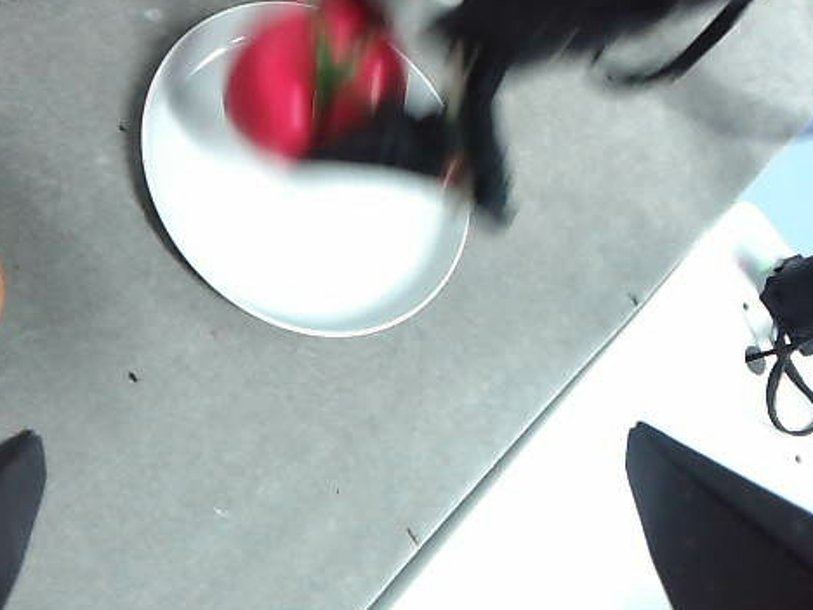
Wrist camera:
To grasp the tomato seen at [311, 75], the gripper must open about 2.8 inches.
The tomato seen at [311, 75] lies at roughly 11.5 inches from the camera.
A string stretched from the tomato seen at [311, 75] to the white plate seen at [322, 249] would measure 5.4 inches.
